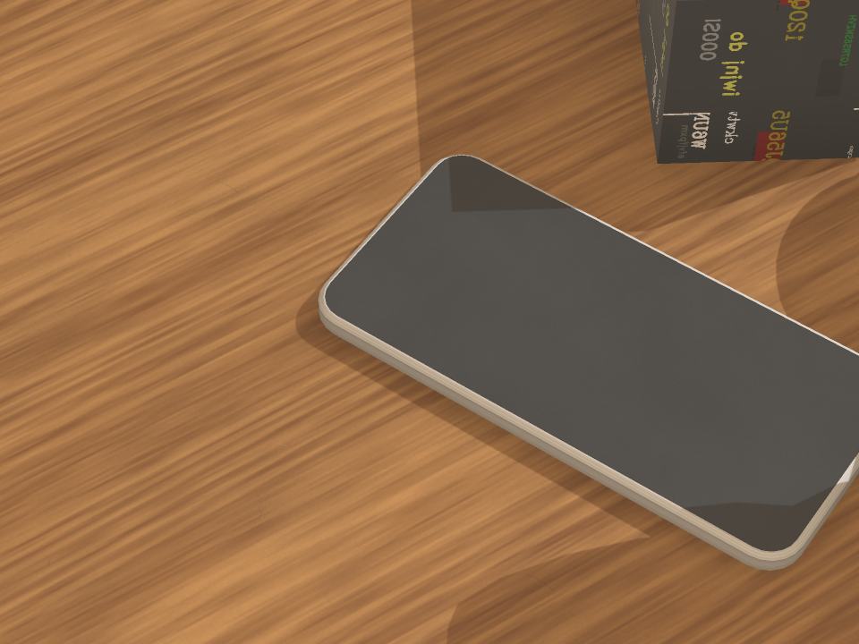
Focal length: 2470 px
Quick one: depth of the phone near (608, 358)?
(a) 1039 millimeters
(b) 708 millimeters
(c) 1524 millimeters
b
What is the depth value of the spot at pixel (501, 424)?
(a) 700 millimeters
(b) 317 millimeters
(c) 471 millimeters
(d) 1040 millimeters
a
What's the z-distance of the spot at pixel (446, 505) from the camera?
(a) 343 millimeters
(b) 687 millimeters
(c) 1373 millimeters
(d) 2746 millimeters
b
